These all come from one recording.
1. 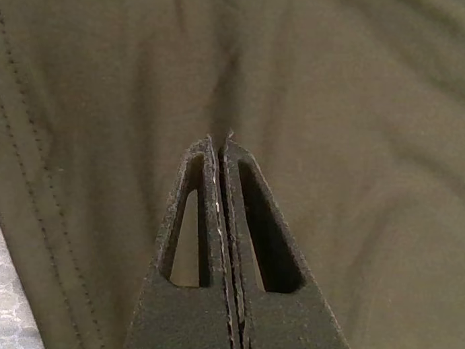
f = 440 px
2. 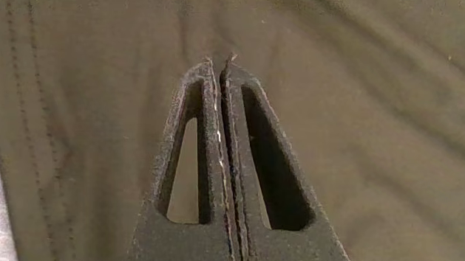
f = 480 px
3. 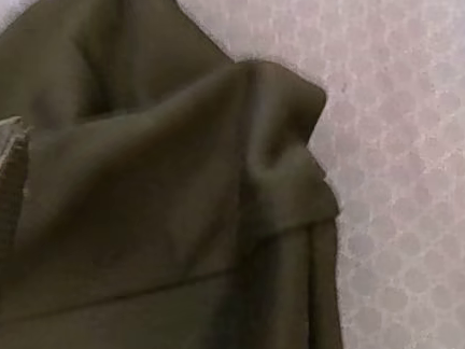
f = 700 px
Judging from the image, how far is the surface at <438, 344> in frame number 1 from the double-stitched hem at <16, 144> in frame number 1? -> Around 20.6 cm.
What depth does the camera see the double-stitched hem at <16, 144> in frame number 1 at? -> The double-stitched hem at <16, 144> in frame number 1 sits about 12.9 cm away.
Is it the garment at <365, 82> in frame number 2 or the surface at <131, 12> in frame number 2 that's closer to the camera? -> Should be the surface at <131, 12> in frame number 2.
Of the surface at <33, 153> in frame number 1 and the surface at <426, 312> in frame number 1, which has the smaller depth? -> Should be the surface at <33, 153> in frame number 1.
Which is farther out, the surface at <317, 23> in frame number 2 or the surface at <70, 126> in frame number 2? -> The surface at <317, 23> in frame number 2 is further.
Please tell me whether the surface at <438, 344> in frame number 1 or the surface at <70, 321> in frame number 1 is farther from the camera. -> The surface at <438, 344> in frame number 1.
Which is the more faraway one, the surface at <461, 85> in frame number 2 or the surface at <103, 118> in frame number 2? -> The surface at <461, 85> in frame number 2 is further away.
